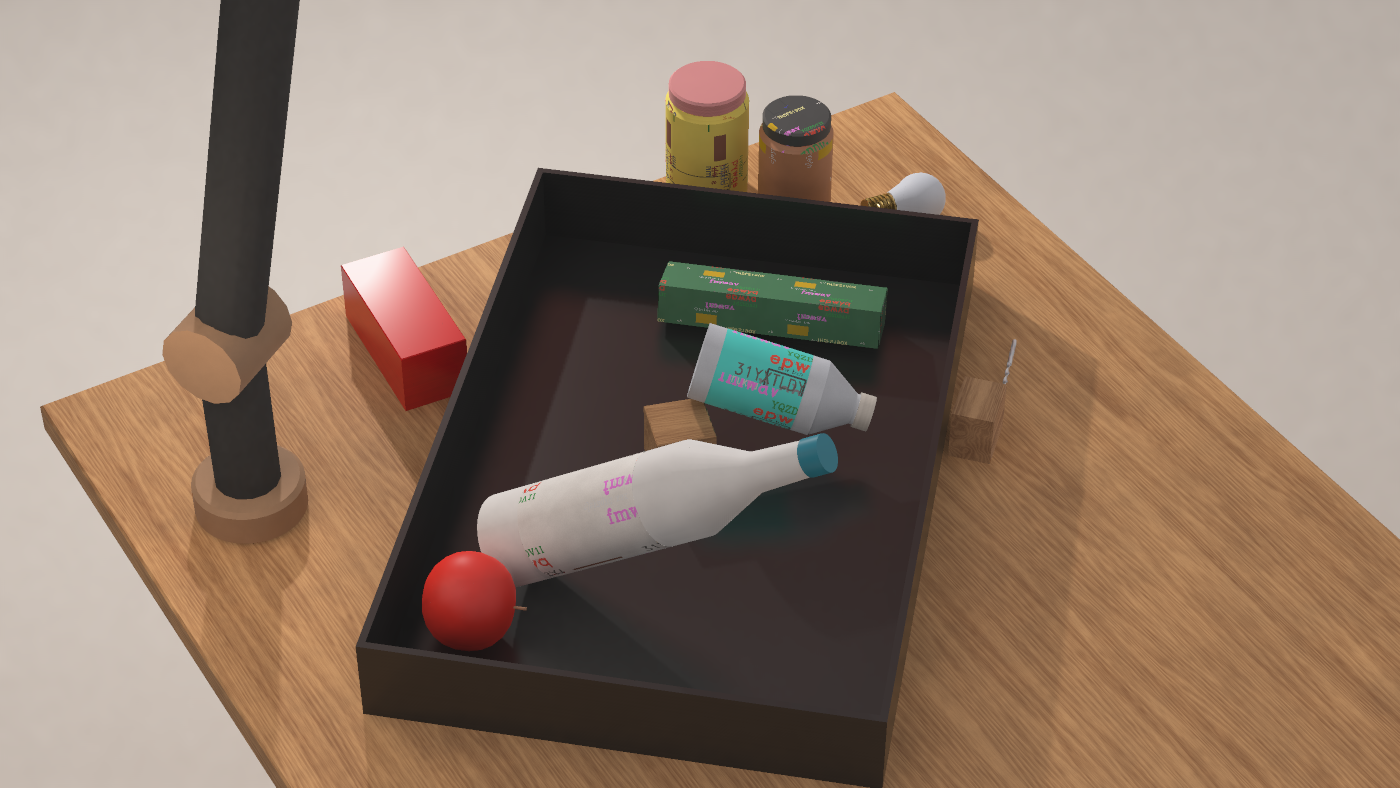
true distance the block at pixel (977, 420) to the bottle at pixel (637, 504) = 35 cm
the bottle at pixel (637, 504) vs the surface at (520, 87) farther = the surface at (520, 87)
the jar at pixel (796, 149) distance to camera = 250 cm
which nearer the block at pixel (977, 420) or the surface at (914, 53) = the block at pixel (977, 420)
point-to-point distance the surface at (520, 734)–the jar at pixel (796, 149) = 66 cm
the surface at (193, 260) distance from viewpoint = 353 cm
the surface at (366, 476) depth estimate = 233 cm
